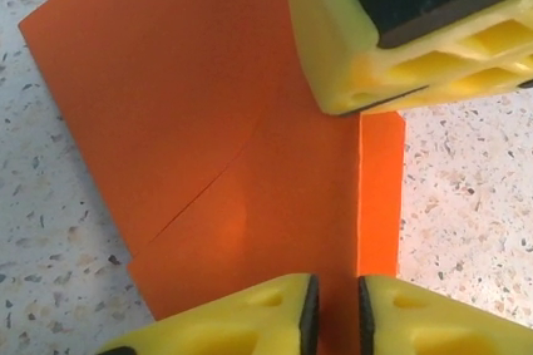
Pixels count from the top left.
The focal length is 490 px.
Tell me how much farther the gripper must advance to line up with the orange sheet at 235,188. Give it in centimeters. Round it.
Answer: Around 3 cm forward.
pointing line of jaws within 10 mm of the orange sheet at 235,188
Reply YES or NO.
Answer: NO.
